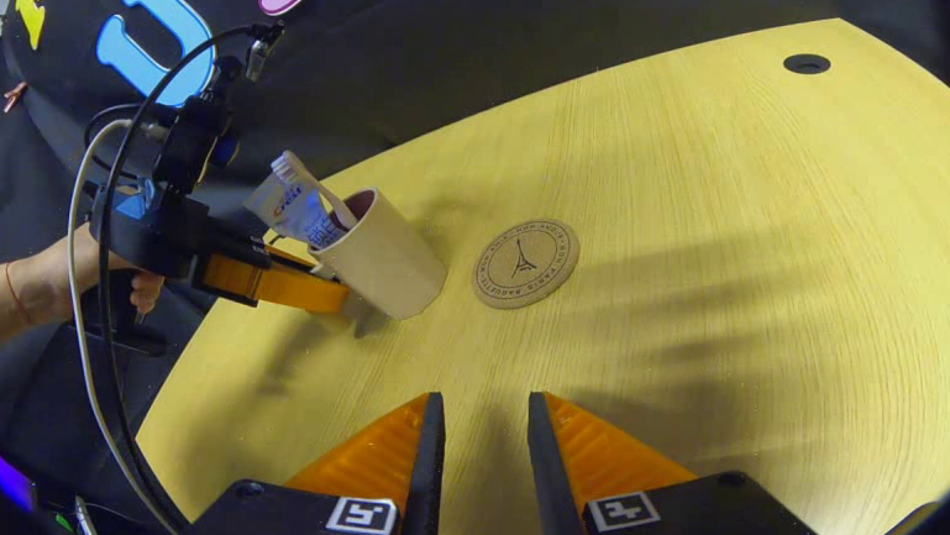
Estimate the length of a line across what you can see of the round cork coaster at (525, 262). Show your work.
Real size ≈ 8.9 cm
Edges: (476, 289), (576, 238)
Size in pixels = sqrt((576 - 476)^2 + (289 - 238)^2) = 112 px
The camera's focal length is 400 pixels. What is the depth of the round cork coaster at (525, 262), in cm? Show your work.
Depth = focal length * real size / size in pixels = 400 * 8.9 / 112 = 31.8 cm
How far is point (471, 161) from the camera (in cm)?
48.4
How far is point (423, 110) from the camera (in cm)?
57.8
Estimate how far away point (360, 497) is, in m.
0.08
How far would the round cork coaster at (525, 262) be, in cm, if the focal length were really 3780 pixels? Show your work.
Depth = focal length * real size / size in pixels = 3780 * 8.9 / 112 = 300.4 cm
